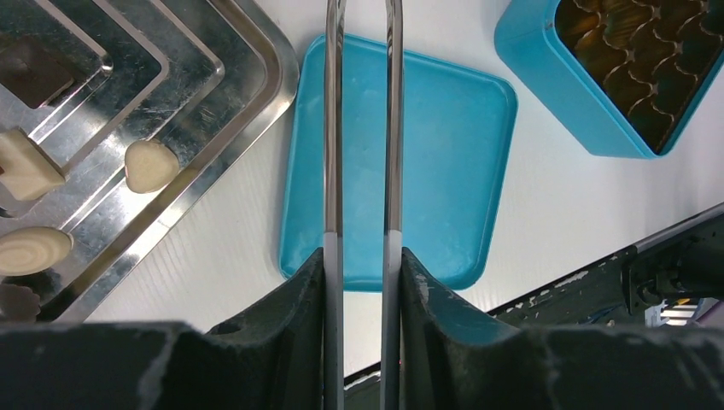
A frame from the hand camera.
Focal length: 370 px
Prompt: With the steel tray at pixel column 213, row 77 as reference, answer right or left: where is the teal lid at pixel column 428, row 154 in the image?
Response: Right

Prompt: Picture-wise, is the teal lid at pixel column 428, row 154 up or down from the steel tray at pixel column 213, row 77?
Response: Down

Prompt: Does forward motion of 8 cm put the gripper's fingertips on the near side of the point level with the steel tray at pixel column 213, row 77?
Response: Yes

